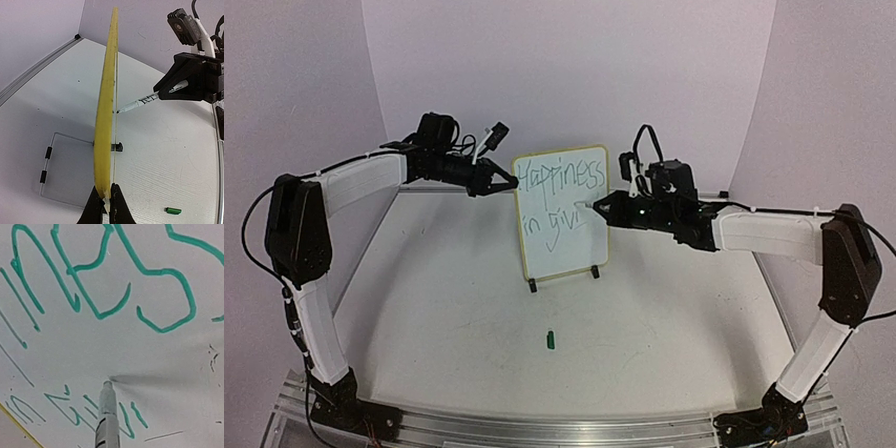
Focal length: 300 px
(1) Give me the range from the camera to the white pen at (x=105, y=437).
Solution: 11 cm
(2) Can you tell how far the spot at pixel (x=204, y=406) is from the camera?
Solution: 15 cm
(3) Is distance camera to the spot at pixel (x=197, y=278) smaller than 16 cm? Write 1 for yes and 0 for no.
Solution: 1
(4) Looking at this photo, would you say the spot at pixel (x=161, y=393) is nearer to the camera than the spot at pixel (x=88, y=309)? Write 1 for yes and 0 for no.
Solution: 0
